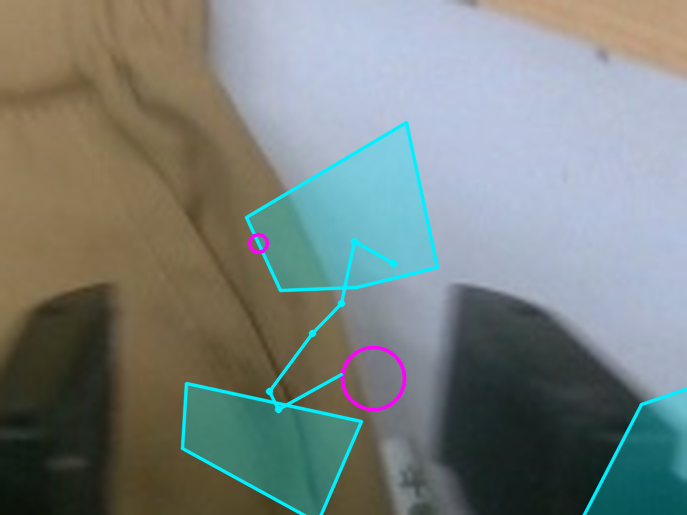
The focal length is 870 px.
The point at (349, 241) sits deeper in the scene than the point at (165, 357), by four centimetres.
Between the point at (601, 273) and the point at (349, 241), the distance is four centimetres.
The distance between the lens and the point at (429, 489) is ten centimetres.
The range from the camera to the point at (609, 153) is sixteen centimetres.
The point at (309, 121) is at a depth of fifteen centimetres.
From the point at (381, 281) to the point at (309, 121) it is three centimetres.
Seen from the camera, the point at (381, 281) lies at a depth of fourteen centimetres.
